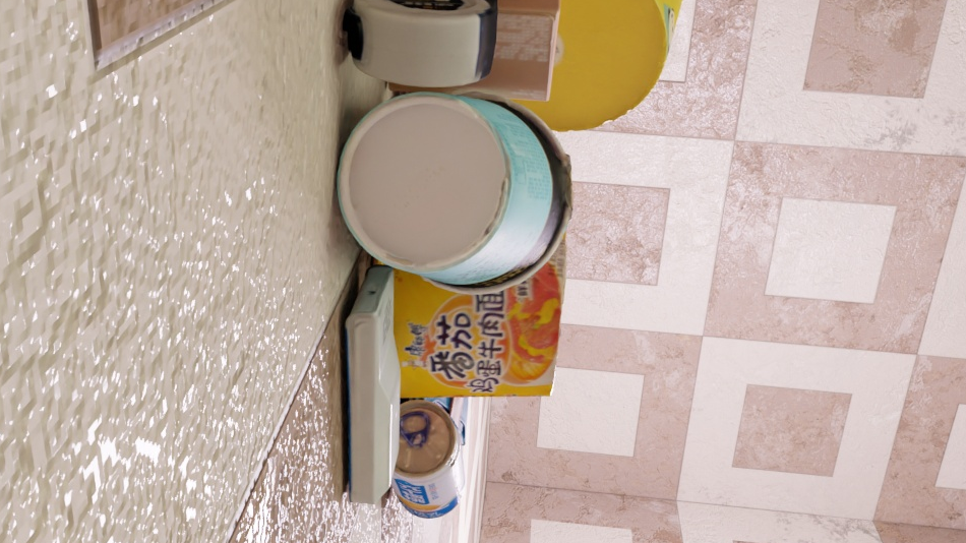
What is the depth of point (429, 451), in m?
0.611
